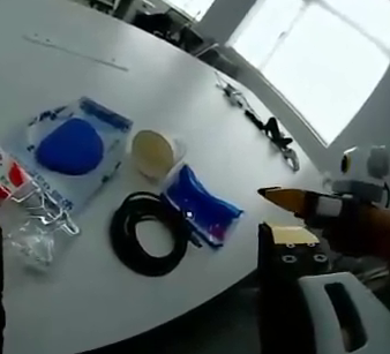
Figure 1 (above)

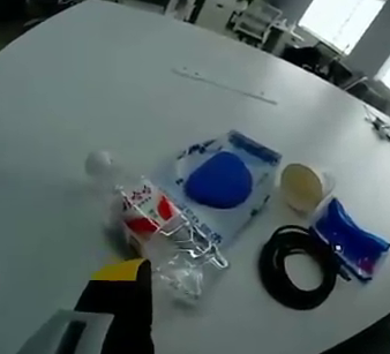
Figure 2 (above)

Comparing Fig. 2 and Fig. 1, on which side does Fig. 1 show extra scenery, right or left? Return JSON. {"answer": "right"}
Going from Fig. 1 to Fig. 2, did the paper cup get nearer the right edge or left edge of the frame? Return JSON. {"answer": "right edge"}
